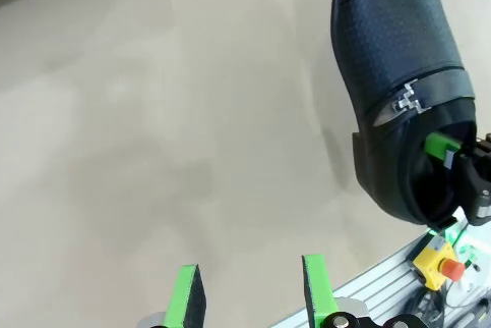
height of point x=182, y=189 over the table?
Point x=182, y=189 is 0.000 m above the table.
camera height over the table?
The lens's height over the table is 0.309 m.
